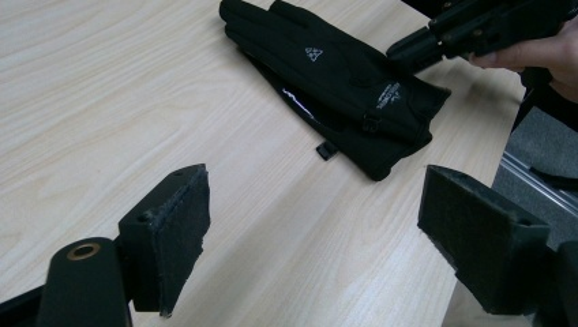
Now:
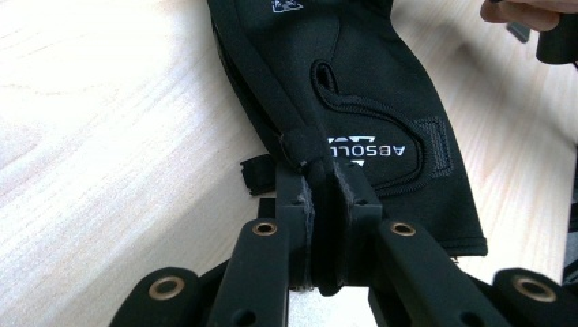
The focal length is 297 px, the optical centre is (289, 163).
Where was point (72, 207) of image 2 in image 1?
[195, 154]
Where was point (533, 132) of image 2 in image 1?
[472, 118]
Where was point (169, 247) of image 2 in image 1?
[237, 171]
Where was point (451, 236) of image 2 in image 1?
[386, 165]
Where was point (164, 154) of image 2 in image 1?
[232, 132]
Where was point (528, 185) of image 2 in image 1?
[464, 150]
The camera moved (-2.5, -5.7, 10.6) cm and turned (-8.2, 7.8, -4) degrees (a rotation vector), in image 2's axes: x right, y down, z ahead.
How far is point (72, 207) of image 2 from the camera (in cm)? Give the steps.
Same point in image 1: (195, 154)
Lens distortion: small
Corrected for the turn = (195, 154) rotated by (8.2, -7.8, 4) degrees = (149, 101)
Disparity in y = 101 − 207 = -106 px
Pixels from centre = 101 − 163 = -62 px
Depth = (focal length × move down − pixels from centre × move ahead) ÷ disparity = (297 × (-5.7) − (-62) × 10.6) ÷ (-106) = (-1692.9 − (-657.2)) ÷ (-106) = -1035.7 ÷ (-106) = 9.8 cm
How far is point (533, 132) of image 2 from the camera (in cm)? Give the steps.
Same point in image 1: (472, 118)
Lens distortion: small
Corrected for the turn = (472, 118) rotated by (8.2, -7.8, 4) degrees = (428, 89)
Disparity in x = 428 − 533 = -105 px
Pixels from centre = 428 − 289 = 139 px
Depth = (focal length × move right − pixels from centre × move ahead) ÷ disparity = (297 × (-2.5) − 139 × 10.6) ÷ (-105) = (-742.5 − 1473.4) ÷ (-105) = -2215.9 ÷ (-105) = 21.1 cm
